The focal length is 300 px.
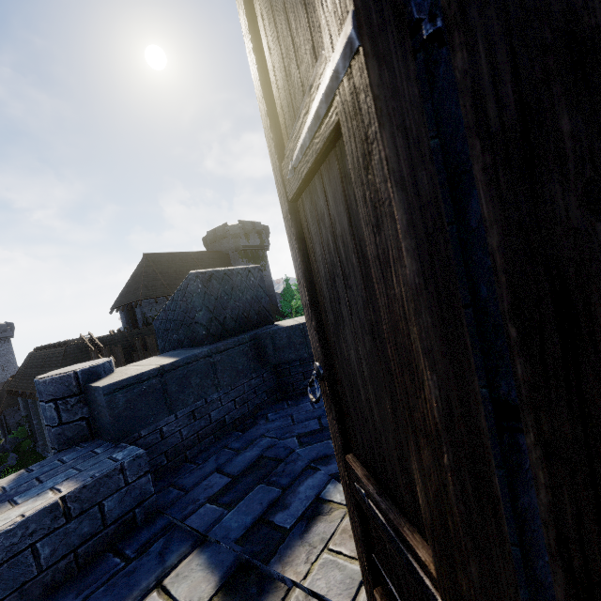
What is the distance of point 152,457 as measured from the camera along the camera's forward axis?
290cm

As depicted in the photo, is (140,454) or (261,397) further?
(261,397)

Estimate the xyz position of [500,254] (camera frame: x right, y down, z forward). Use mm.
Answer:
(330, -77, 495)

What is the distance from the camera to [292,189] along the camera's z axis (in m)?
1.06

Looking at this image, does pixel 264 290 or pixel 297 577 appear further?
pixel 264 290

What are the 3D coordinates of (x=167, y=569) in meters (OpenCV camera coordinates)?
(-0.83, 1.69, 1.89)

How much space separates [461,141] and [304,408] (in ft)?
12.0

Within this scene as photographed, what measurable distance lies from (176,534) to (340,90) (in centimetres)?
278

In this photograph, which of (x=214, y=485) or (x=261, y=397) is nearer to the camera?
(x=214, y=485)

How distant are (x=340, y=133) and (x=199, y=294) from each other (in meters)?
3.53

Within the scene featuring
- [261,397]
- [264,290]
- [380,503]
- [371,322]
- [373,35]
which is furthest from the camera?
[264,290]

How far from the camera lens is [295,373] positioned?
4512 mm

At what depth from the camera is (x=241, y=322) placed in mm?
4402

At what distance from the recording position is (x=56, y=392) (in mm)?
2869

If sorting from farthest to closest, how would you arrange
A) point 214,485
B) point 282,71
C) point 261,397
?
point 261,397
point 214,485
point 282,71

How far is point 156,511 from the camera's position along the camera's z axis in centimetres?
244

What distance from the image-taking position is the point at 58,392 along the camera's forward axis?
2.87 metres

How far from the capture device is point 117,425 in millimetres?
2705

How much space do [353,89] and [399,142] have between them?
0.14m

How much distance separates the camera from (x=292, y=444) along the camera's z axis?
9.89 feet

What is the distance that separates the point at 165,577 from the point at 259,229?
45.6 metres

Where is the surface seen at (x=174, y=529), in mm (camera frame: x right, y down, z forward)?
(-933, 1688, 2219)

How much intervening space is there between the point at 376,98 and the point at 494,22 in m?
0.20
